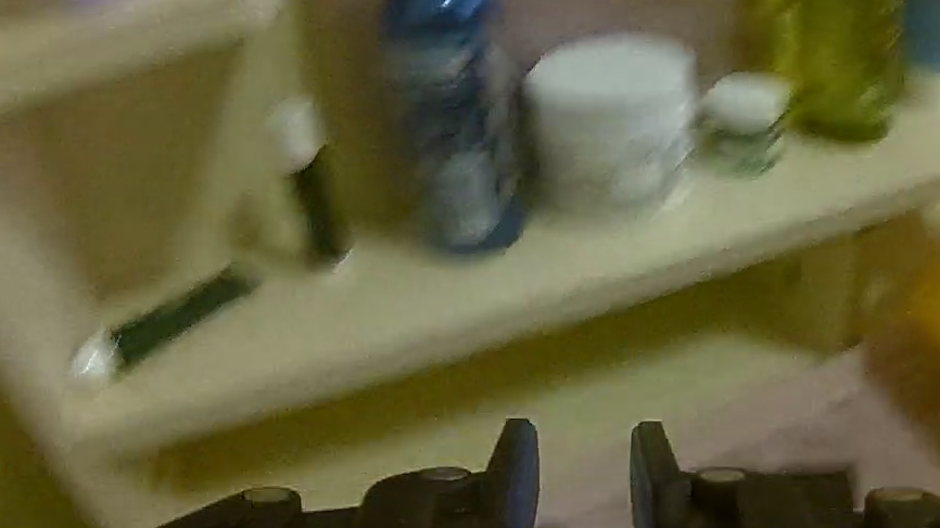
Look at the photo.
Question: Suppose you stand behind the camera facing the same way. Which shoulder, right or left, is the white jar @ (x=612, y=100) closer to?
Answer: Right

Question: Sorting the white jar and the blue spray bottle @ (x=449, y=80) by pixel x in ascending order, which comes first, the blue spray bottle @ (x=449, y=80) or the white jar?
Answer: The blue spray bottle

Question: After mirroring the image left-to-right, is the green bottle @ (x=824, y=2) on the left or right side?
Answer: Left

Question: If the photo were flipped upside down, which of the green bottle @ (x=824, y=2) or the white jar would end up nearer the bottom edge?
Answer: The green bottle

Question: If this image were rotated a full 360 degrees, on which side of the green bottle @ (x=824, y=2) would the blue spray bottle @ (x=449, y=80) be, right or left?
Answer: Left

